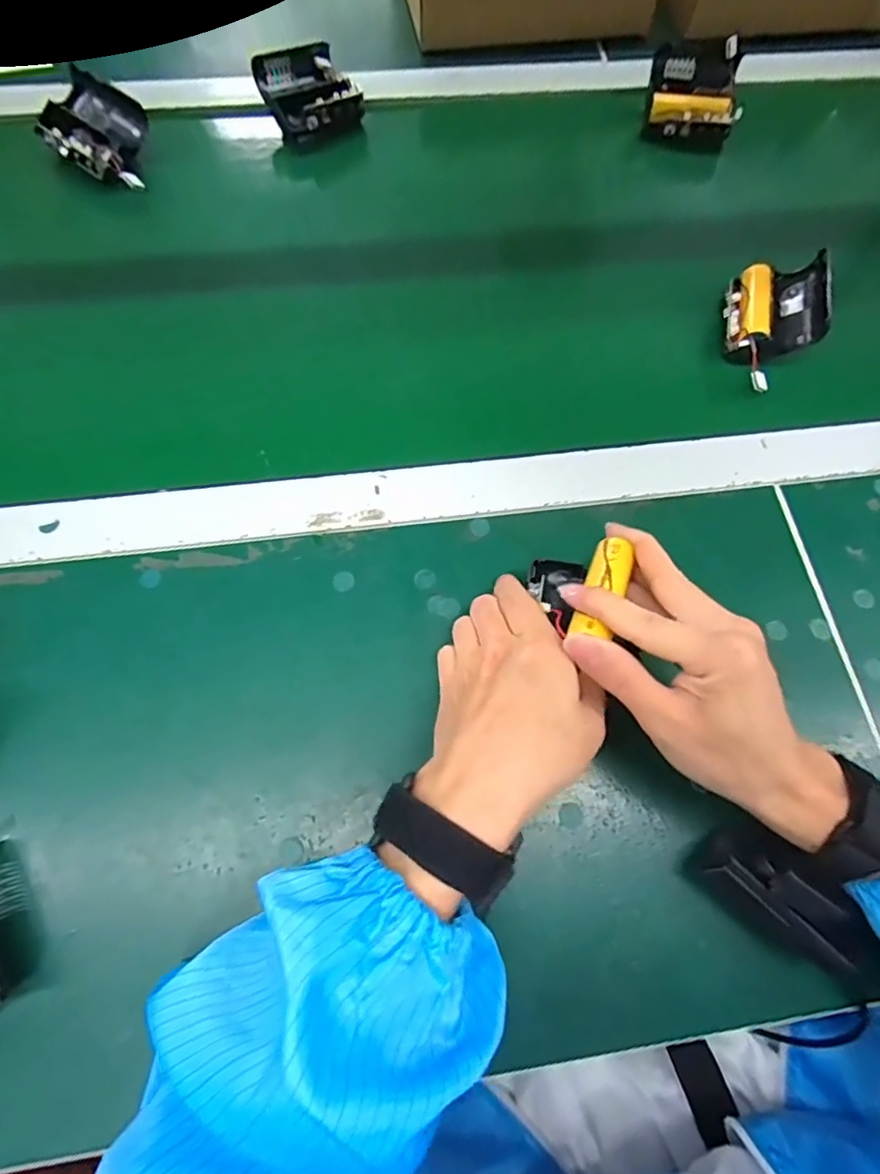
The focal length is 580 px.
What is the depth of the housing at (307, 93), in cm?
52.4
